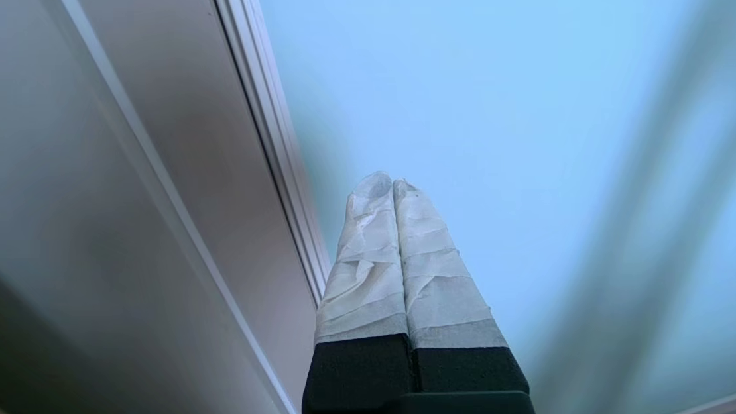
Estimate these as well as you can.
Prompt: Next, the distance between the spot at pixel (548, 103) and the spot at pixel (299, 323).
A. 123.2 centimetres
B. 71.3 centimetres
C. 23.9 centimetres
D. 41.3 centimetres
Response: C

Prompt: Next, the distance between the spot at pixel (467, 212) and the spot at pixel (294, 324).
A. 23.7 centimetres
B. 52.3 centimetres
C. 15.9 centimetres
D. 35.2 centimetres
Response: C

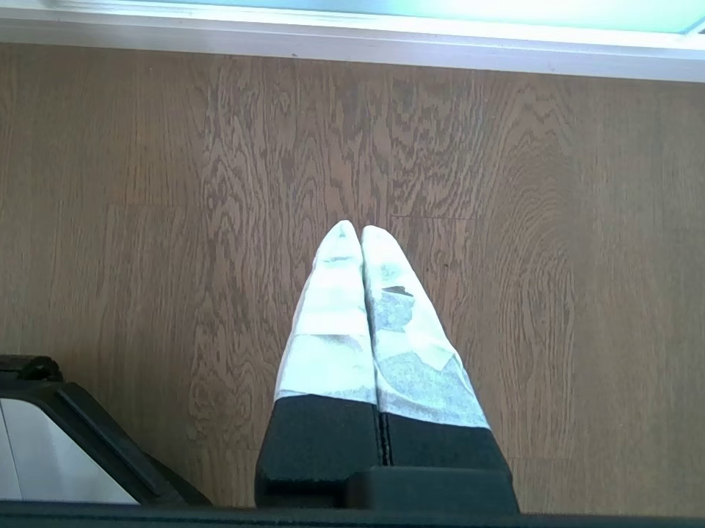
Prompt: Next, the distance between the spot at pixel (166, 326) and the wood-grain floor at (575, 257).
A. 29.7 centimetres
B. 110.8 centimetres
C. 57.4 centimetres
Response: C

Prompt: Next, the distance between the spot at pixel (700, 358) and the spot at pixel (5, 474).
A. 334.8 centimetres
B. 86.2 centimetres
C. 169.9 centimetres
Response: B

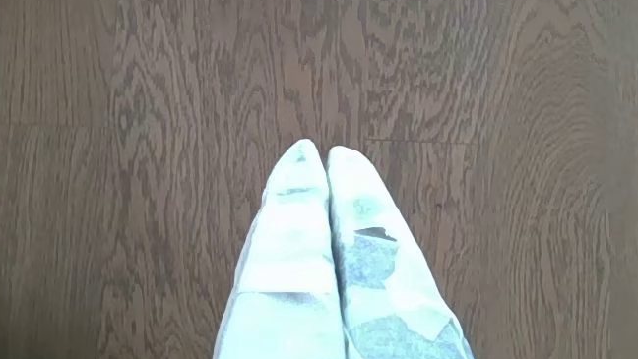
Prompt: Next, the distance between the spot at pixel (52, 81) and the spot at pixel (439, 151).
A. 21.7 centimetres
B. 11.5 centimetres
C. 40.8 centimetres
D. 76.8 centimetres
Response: C

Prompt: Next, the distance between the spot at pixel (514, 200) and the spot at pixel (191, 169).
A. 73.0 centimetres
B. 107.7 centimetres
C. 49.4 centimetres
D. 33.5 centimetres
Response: D

